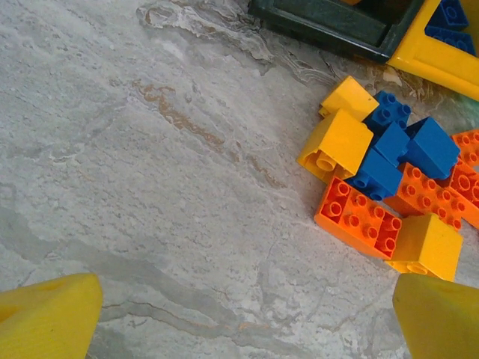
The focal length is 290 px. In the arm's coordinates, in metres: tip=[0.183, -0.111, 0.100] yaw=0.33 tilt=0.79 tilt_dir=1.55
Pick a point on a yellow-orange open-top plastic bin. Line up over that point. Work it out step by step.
Yellow-orange open-top plastic bin: pixel (421, 55)
Spot straight below the gripper: (197, 277)
Offset right in the image: about 0.166 m
Offset up in the image: about 0.168 m
Image right, in the arm's axes = (cos(yaw), sin(yaw)) = (cos(0.33), sin(0.33)) = (0.946, 0.324)
Image up, in the arm's axes = (-sin(yaw), cos(yaw)) = (-0.324, 0.946)
Move = offset right * image right + offset up * image up = 0.166 * (0.946, 0.324) + 0.168 * (-0.324, 0.946) = (0.103, 0.213) m
Target = tip + move = (0.183, -0.111) + (0.103, 0.213) = (0.286, 0.102) m
Length of the move = sqrt(0.103^2 + 0.213^2) = 0.237 m
Lined up to begin with (within 0.02 m)? 0.237 >= 0.02, so no
